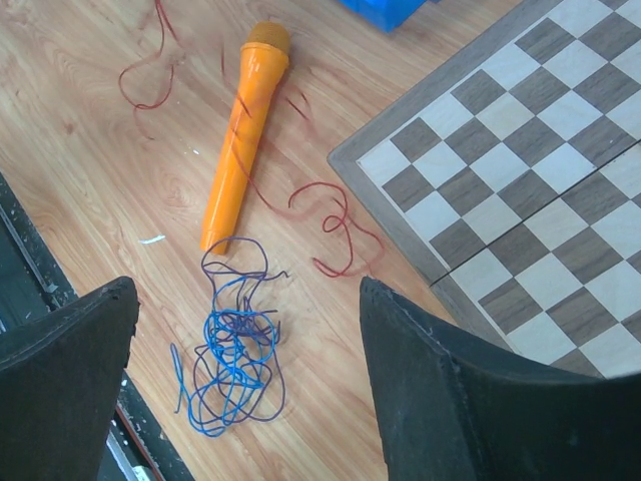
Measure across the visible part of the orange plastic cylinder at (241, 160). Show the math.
Physical span ≈ 18.9 cm
Opposite edges: (224, 238), (267, 44)
Span in the image = √((267 - 224)² + (238 - 44)²) = 199 px
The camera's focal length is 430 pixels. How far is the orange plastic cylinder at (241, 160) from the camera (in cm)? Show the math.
Distance from the camera = focal length · physical span / span in the image = 430 · 18.9 / 199 = 40.8 cm
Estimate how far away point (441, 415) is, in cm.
7.7
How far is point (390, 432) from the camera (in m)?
0.109
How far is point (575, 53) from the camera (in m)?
0.328
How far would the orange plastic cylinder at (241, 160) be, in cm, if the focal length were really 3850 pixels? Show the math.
Distance from the camera = focal length · physical span / span in the image = 3850 · 18.9 / 199 = 365.7 cm
